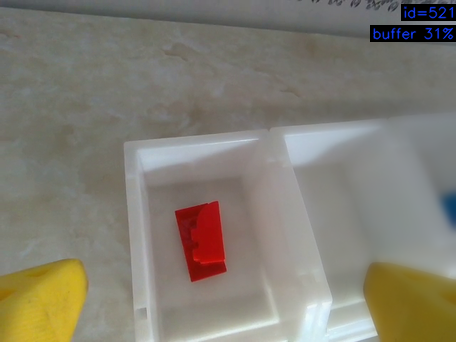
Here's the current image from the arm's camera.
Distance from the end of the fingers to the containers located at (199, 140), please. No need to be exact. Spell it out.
one hundred fifty millimetres

